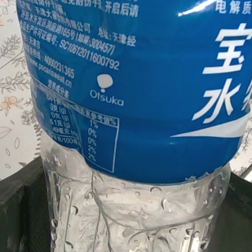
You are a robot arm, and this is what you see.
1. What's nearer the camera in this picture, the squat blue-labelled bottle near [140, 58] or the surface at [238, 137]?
The squat blue-labelled bottle near [140, 58].
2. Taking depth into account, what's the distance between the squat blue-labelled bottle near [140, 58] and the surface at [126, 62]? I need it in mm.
3 mm.
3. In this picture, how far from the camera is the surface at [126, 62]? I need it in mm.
61 mm.
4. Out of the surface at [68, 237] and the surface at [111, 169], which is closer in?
The surface at [111, 169].
